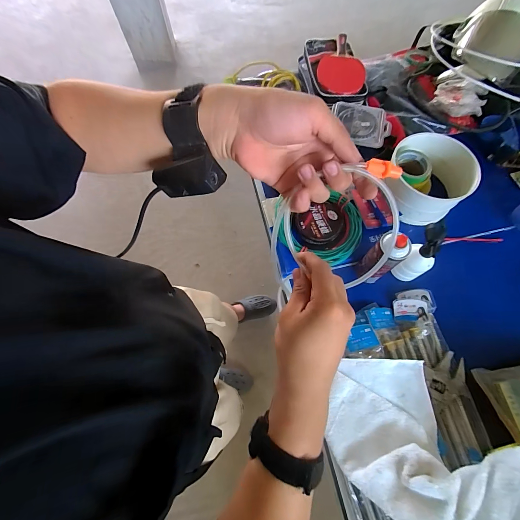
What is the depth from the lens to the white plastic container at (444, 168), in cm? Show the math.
Edges: (386, 179), (481, 179)
Actual size across the line of sight ≈ 25.3 cm
Size in pixels = 481 - 386 = 95 px
Focal length ≈ 270 px
Depth = focal length × actual size / size in pixels = 270 × 25.3 / 95 = 71.9 cm
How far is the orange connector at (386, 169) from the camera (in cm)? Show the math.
Edges: (365, 166), (402, 173)
Actual size across the line of sight ≈ 3.6 cm
Size in pixels = √((402 - 365)² + (173 - 166)²) = 38 px
Depth = focal length × actual size / size in pixels = 270 × 3.6 / 38 = 25.6 cm
